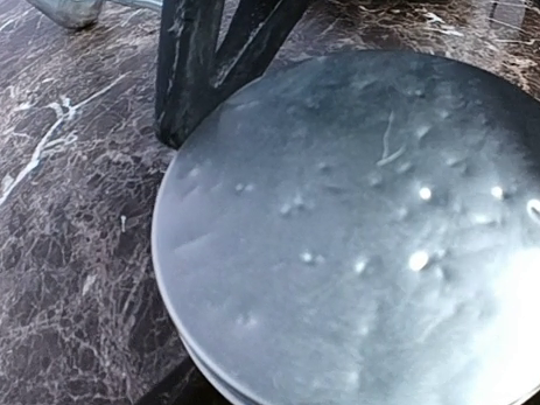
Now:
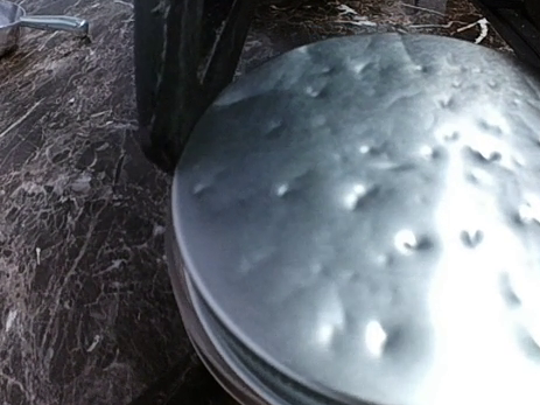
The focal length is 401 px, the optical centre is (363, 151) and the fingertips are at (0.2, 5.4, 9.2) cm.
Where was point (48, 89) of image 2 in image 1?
[133, 63]
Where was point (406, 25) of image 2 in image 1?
[491, 38]
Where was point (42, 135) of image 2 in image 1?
[129, 107]
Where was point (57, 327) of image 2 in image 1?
[141, 295]
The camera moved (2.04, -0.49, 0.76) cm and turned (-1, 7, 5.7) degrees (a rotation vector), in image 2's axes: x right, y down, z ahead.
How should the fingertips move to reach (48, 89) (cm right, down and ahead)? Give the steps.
Same point in image 1: (133, 63)
Lens distortion: too large to triangulate
Depth by eye ≈ 19.9 cm
Right of the camera ≈ -20.1 cm
Down from the camera ≈ -4.0 cm
From the fingertips = (right, down, depth) - fingertips = (-20.1, -4.0, 19.9) - (0.2, 5.4, 9.2) = (-20.3, -9.4, 10.7) cm
Between the fingers? no
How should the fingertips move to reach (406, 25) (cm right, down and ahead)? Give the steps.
Same point in image 1: (491, 38)
Lens distortion: too large to triangulate
Depth by eye ≈ 27.2 cm
Right of the camera ≈ 3.0 cm
Down from the camera ≈ -8.9 cm
From the fingertips = (right, down, depth) - fingertips = (3.0, -8.9, 27.2) - (0.2, 5.4, 9.2) = (2.8, -14.3, 18.0) cm
Between the fingers? no
